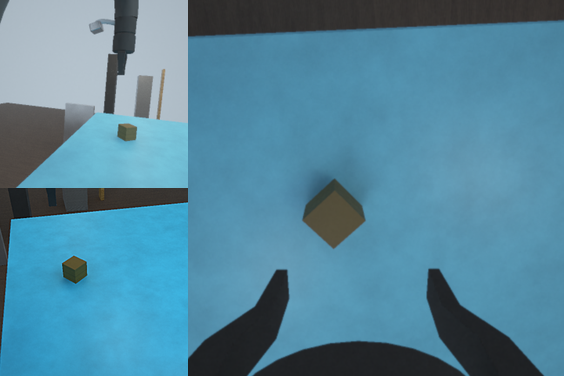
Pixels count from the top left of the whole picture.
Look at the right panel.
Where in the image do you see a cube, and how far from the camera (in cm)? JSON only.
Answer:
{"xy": [334, 214], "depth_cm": 30.9}

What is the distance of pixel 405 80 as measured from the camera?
1.056 feet

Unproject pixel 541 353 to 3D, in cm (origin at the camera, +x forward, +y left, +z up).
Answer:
(44.6, -21.6, -21.7)

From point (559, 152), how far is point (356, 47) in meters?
0.24

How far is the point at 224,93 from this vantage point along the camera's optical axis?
1.001 feet

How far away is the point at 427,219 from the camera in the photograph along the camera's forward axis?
14.51 inches

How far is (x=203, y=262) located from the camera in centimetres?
35.2

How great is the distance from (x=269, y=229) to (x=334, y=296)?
108 millimetres

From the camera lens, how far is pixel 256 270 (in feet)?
1.19

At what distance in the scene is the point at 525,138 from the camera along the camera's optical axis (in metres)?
0.35

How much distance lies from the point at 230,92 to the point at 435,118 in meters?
0.20

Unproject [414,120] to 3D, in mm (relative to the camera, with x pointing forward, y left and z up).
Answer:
(334, -38, 67)

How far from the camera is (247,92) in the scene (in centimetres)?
30.7

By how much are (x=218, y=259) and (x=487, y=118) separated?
317 mm

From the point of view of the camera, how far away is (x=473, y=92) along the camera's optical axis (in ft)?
1.09
